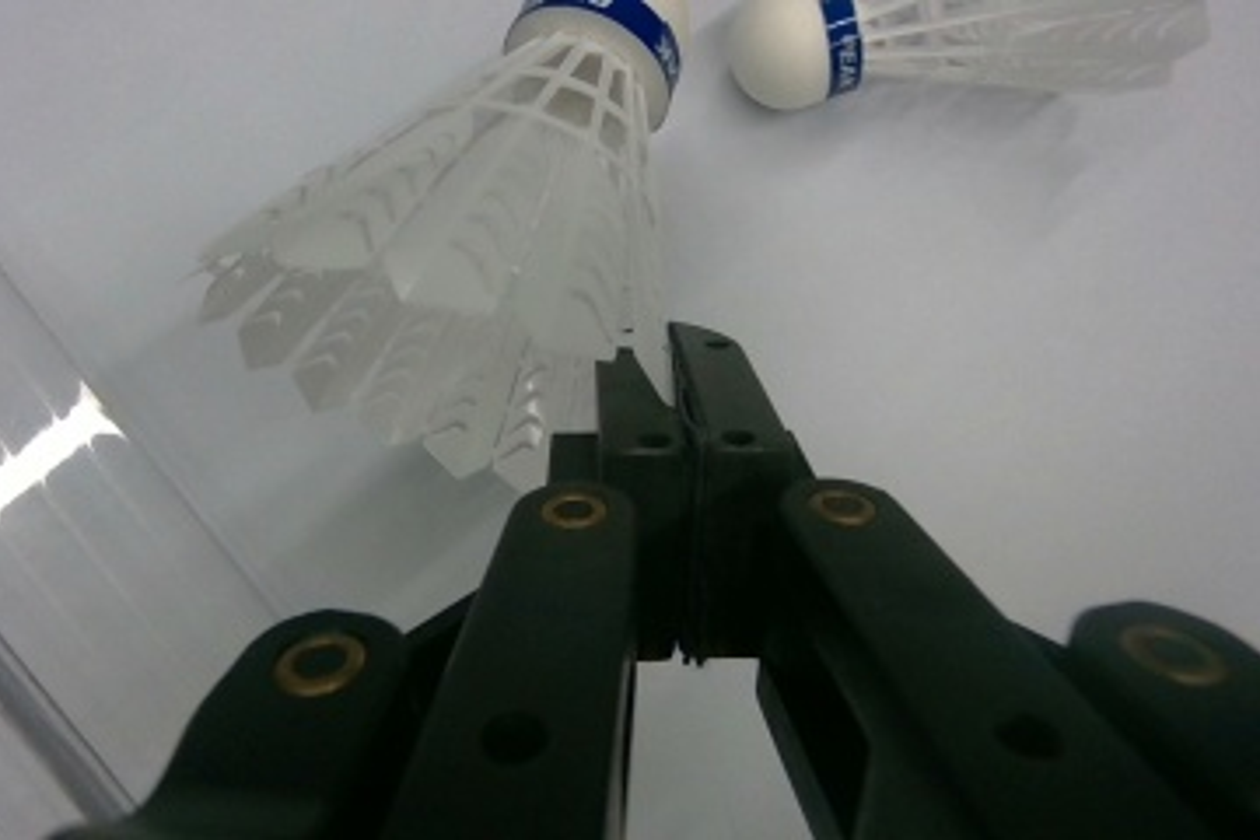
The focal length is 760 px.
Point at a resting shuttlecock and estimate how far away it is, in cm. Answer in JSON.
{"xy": [806, 43], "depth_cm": 14.7}
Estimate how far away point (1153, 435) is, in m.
0.169
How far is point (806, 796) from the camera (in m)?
0.074
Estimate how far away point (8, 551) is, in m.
0.141
